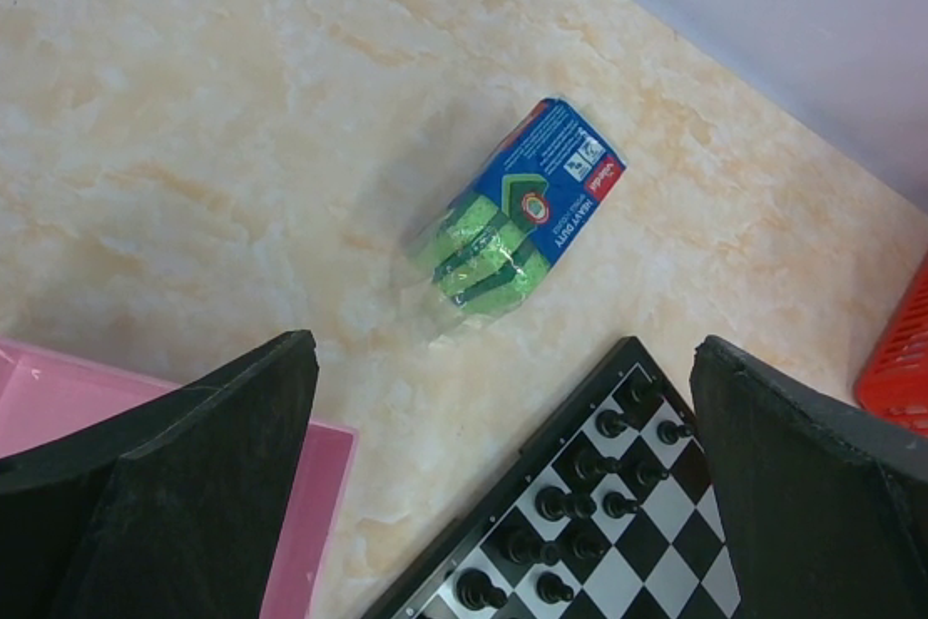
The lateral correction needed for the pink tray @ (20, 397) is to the left.
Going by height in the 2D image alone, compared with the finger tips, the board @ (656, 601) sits lower.
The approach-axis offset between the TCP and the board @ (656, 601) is 1.9 centimeters.
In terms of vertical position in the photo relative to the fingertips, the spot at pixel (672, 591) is further down.
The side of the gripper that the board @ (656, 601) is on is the right.
